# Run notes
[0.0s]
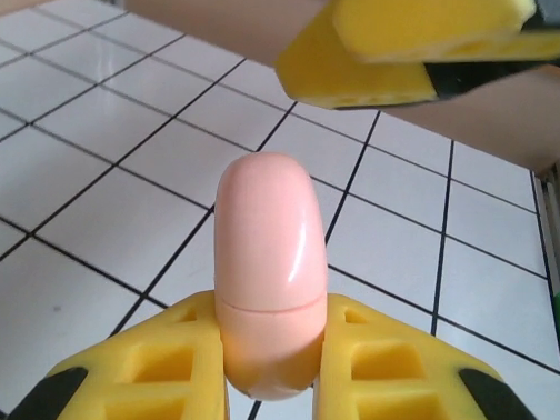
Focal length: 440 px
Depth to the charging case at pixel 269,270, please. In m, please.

0.070 meters

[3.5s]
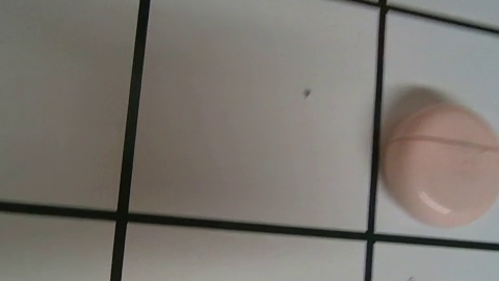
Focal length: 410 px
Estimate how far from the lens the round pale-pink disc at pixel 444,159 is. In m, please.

0.157 meters

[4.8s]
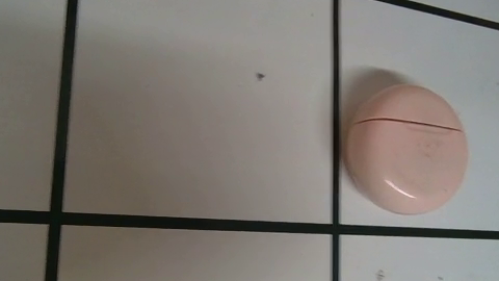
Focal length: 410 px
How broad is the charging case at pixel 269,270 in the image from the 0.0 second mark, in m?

0.019 meters

